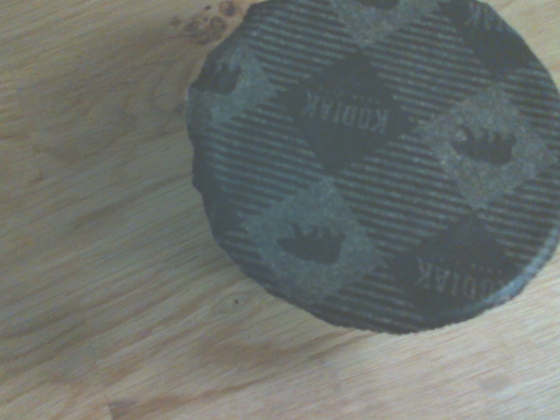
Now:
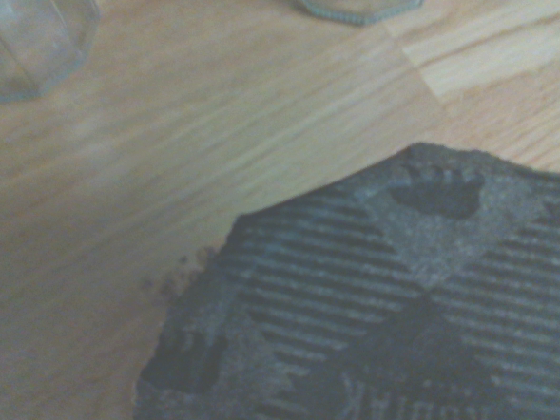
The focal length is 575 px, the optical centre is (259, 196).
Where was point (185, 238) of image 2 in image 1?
out of view
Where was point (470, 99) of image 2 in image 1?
out of view
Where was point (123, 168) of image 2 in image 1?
out of view
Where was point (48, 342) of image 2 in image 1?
[99, 57]
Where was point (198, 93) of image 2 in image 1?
out of view
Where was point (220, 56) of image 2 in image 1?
out of view
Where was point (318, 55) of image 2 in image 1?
out of view
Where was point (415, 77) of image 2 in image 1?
out of view
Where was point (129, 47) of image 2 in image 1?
out of view
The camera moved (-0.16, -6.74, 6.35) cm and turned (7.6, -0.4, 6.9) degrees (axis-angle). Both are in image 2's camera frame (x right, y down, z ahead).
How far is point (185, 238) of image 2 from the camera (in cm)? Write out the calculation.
Match in image 1: out of view, so can't triangulate
Estimated depth ≈ 20.6 cm
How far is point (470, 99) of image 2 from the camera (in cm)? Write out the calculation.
Match in image 1: out of view, so can't triangulate
Estimated depth ≈ 22.3 cm
